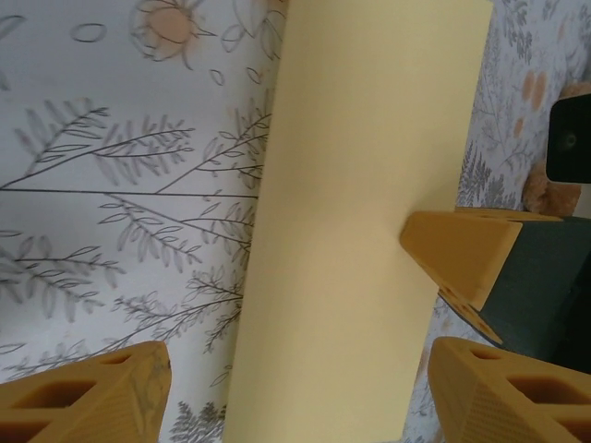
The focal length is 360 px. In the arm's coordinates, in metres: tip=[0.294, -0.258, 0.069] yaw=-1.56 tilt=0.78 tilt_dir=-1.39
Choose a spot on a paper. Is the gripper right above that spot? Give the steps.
Paper: pixel (360, 185)
Going straight down, the gripper lands at: (185, 280)
Error right in the picture ≈ 0.054 m
Error up in the picture ≈ 0.032 m
Picture right, in the arm's axes = (cos(yaw), sin(yaw)) = (cos(-1.56), sin(-1.56)) = (0.011, -1.000)
Picture up, in the arm's axes = (-sin(yaw), cos(yaw)) = (1.000, 0.011)
Move = error right * picture right + error up * picture up = 0.054 * (0.011, -1.000) + 0.032 * (1.000, 0.011) = (0.033, -0.054) m
Target = tip + move = (0.294, -0.258) + (0.033, -0.054) = (0.327, -0.312) m
Length of the move = sqrt(0.033^2 + (-0.054)^2) = 0.063 m
Lined up (within 0.02 m)? 0.063 >= 0.02, so no
